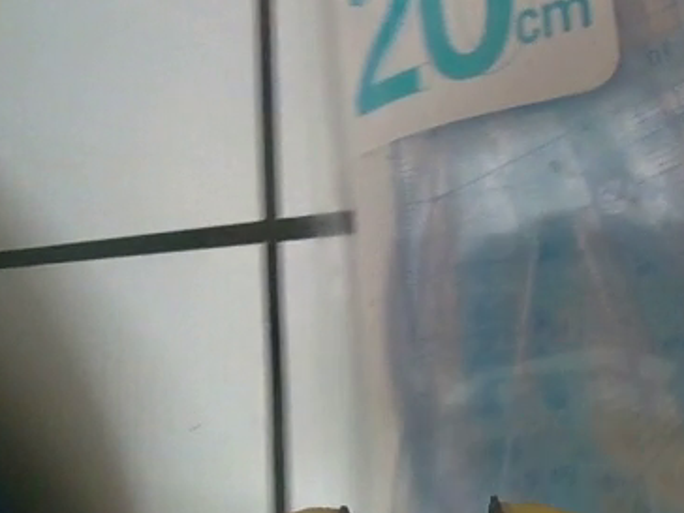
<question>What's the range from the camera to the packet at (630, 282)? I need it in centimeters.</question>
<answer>~9.9 cm.</answer>
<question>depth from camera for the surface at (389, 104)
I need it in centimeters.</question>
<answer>~12.1 cm.</answer>
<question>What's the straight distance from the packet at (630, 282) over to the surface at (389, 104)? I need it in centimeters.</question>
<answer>~4.8 cm.</answer>
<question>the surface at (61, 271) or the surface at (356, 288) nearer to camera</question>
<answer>The surface at (356, 288).</answer>
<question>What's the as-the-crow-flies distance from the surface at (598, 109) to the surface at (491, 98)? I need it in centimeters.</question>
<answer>~1.6 cm.</answer>
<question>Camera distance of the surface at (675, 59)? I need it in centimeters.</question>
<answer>~9.7 cm.</answer>
